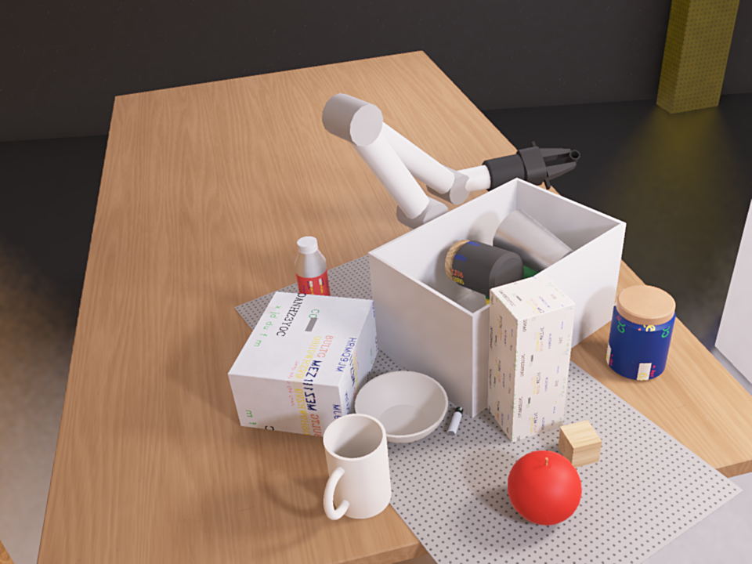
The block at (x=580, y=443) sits 876 mm from the camera.
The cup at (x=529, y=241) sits 1024 mm from the camera.
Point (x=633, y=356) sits 982 mm from the camera.
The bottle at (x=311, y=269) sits 1129 mm from the camera.
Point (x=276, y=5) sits 3598 mm from the camera.
